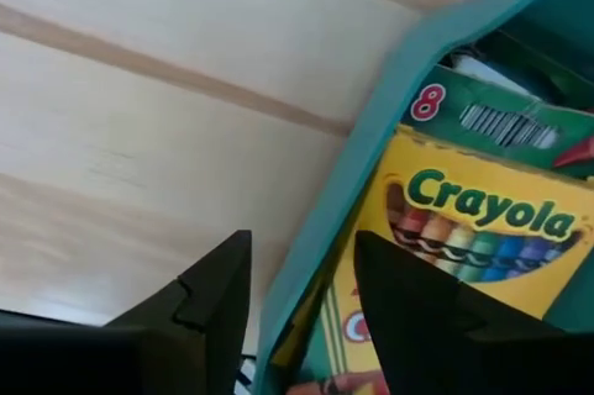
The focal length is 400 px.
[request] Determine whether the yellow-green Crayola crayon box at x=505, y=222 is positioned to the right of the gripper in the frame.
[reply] Yes
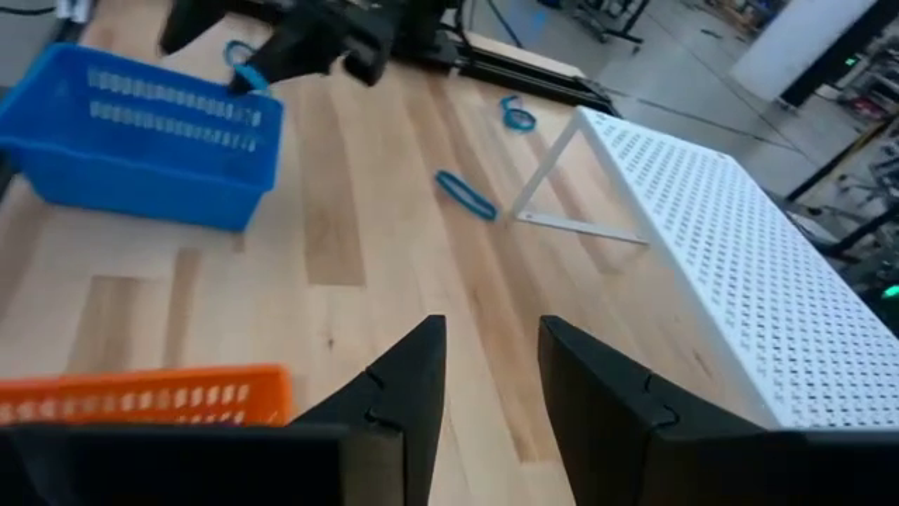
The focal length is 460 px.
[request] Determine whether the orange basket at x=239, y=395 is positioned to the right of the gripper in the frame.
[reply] No
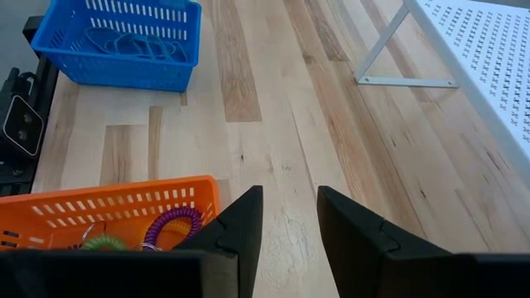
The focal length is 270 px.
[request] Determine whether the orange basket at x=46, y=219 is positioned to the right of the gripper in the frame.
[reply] No
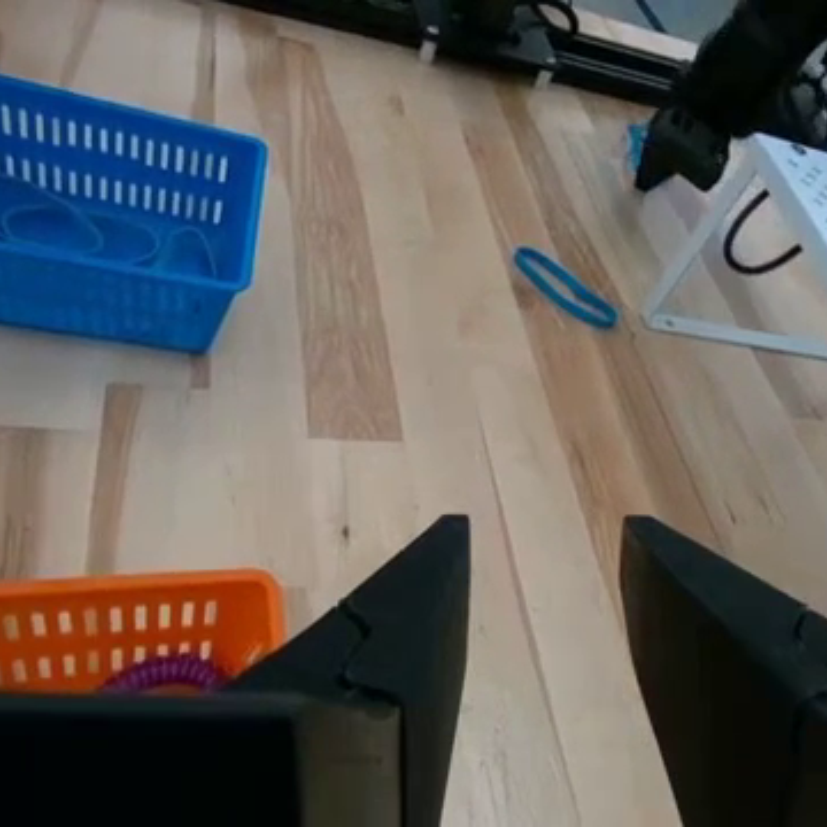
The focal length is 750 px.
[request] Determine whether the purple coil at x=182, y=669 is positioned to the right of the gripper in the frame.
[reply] No
